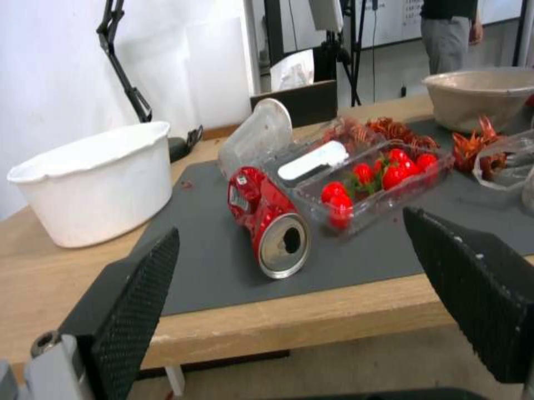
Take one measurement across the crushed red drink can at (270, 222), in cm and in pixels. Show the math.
Actual size ~ 13.2 cm
Edges: (242, 167), (296, 271)
Size in pixels = sqrt((296 - 242)**2 + (271 - 167)**2) = 117 px
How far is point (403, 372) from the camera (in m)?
1.02
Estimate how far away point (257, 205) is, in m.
0.30
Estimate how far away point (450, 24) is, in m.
1.52
